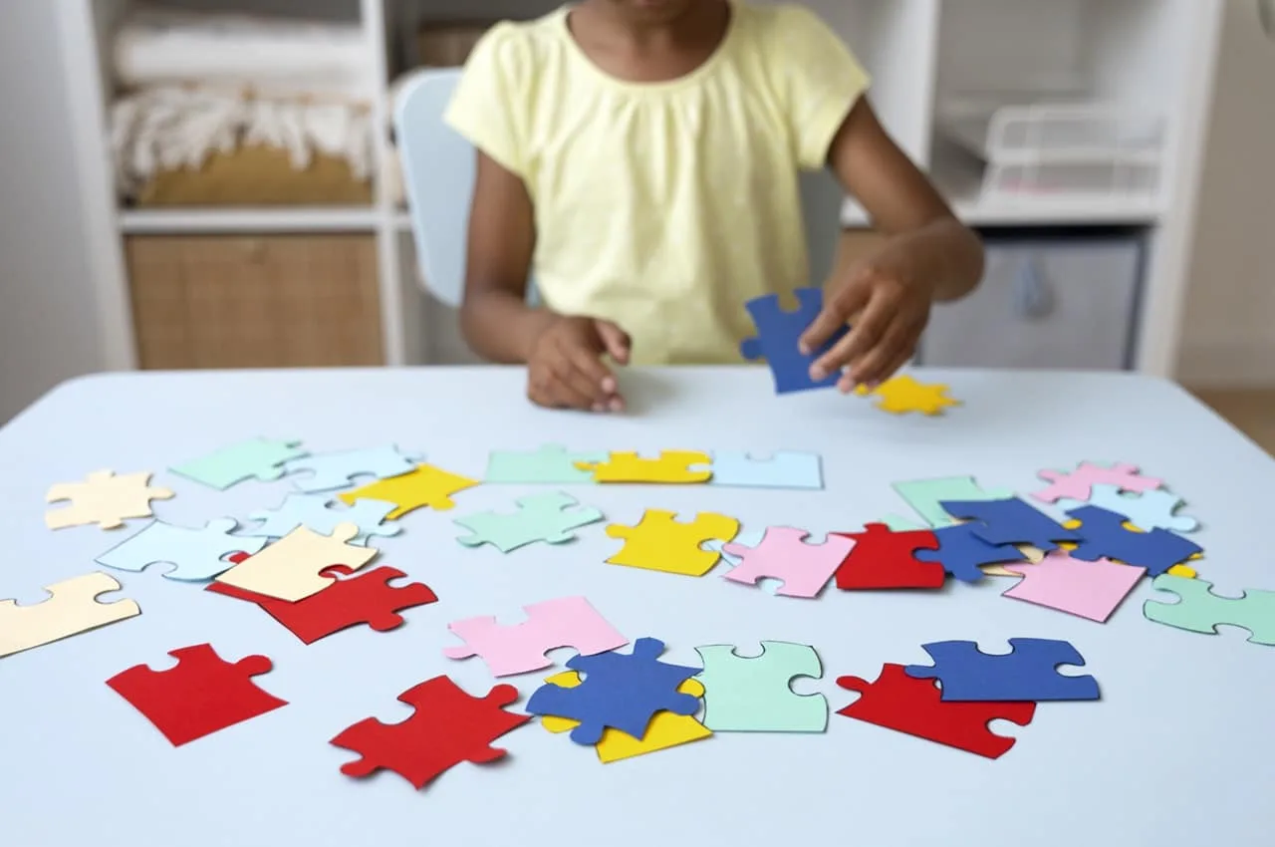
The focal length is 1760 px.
Please report the distance between the lens and the pink puzzle piece located at (536, 636). Give it in inches.
32.9
what's the real distance the pink puzzle piece located at (536, 636) to the blue puzzle piece located at (1006, 671)
Give it in inches.
8.6
Would the yellow puzzle piece located at (624, 741) be more than 20 inches from the camera in this shot?
Yes
Depth-wise, the blue puzzle piece located at (1006, 671) or the light blue puzzle piece located at (182, 549): which comes first?
blue puzzle piece
How far is the puzzle piece located at (341, 602) from where the picture was taken, in inches?
34.1
